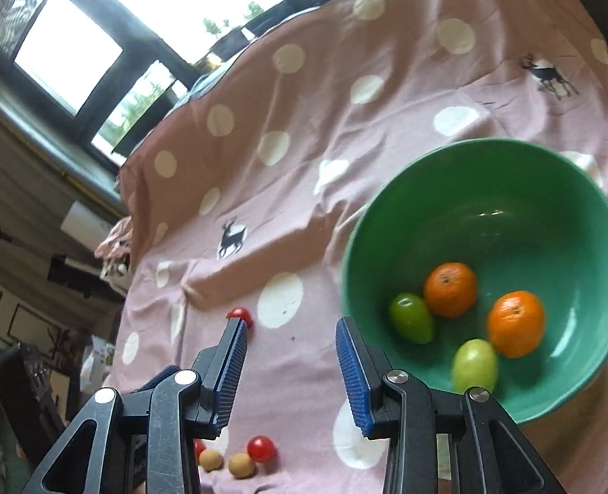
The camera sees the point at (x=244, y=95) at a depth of 51 cm.
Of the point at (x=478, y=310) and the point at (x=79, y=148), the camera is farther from the point at (x=79, y=148).
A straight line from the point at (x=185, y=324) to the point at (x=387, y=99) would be 47 cm long.
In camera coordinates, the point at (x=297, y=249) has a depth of 33 cm.
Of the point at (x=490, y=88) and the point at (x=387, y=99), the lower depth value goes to the point at (x=490, y=88).
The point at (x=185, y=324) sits 37 cm from the camera.
